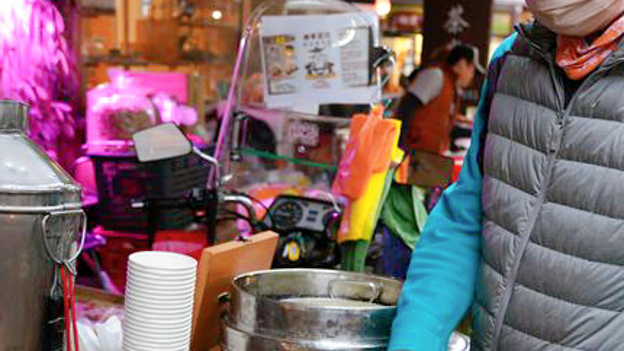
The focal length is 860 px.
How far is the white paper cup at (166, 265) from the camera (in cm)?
276.0
